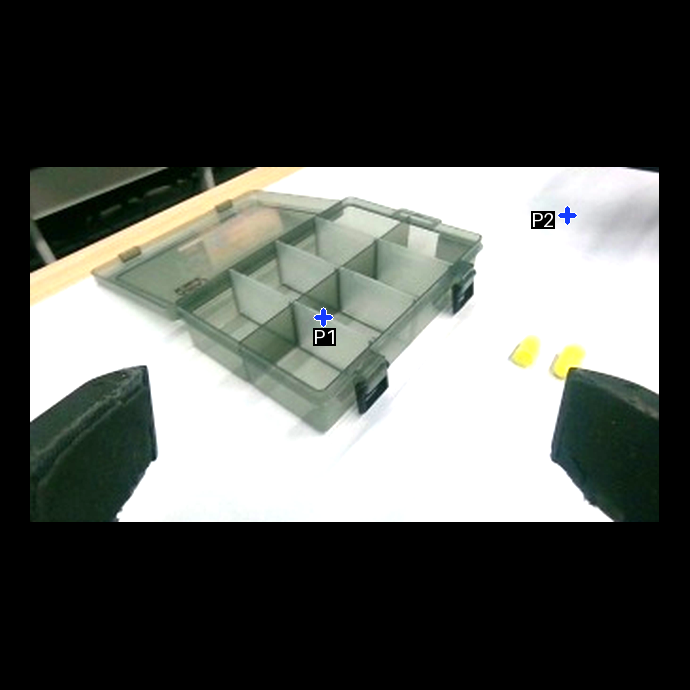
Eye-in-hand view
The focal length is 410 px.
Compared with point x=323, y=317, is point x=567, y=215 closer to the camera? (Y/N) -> N
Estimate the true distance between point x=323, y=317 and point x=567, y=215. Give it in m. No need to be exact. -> approximately 0.32 m
